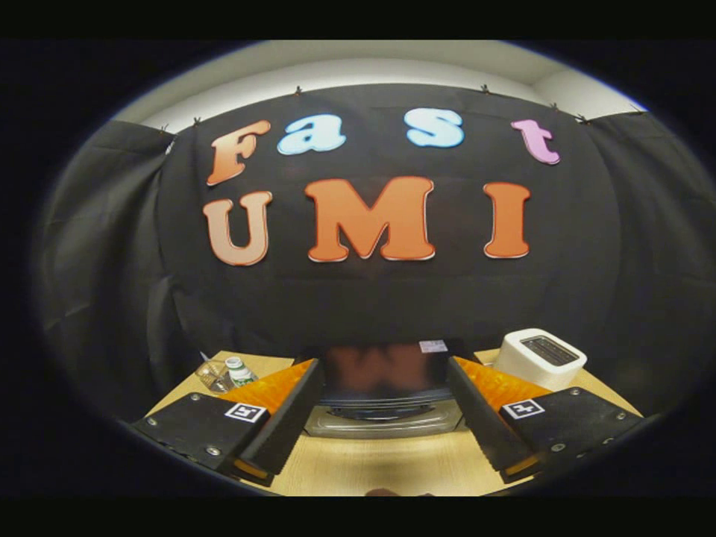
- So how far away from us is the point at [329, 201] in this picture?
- 0.653 meters.
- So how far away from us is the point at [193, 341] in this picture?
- 0.824 meters.
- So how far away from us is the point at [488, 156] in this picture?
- 0.572 meters.
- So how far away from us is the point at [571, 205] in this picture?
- 0.555 meters.
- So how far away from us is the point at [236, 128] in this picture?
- 0.648 meters.
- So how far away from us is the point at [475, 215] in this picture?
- 0.611 meters.
